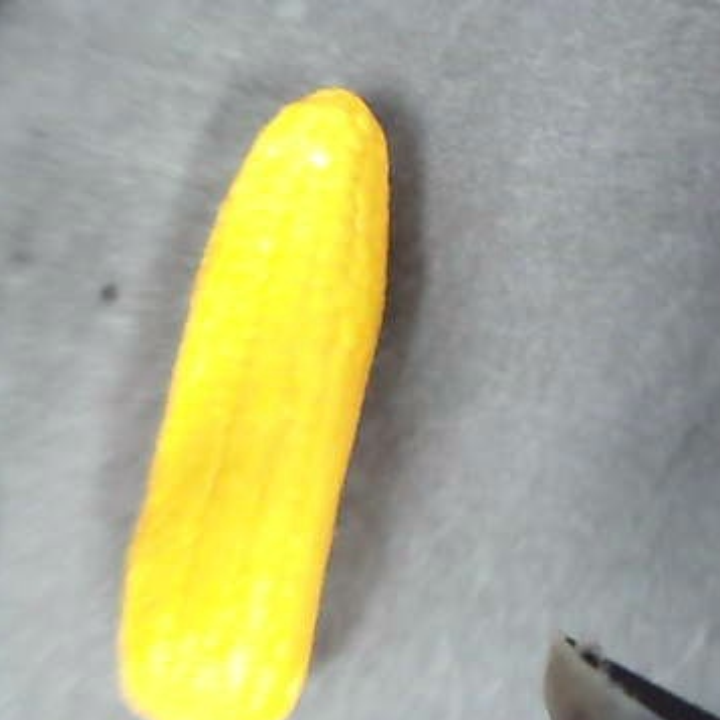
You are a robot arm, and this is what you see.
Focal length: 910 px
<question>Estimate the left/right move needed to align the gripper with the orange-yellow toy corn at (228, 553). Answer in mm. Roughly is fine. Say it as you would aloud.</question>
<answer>four millimetres to the left</answer>
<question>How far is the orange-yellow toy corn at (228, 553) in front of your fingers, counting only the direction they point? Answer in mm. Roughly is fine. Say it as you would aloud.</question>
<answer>forty-three millimetres</answer>
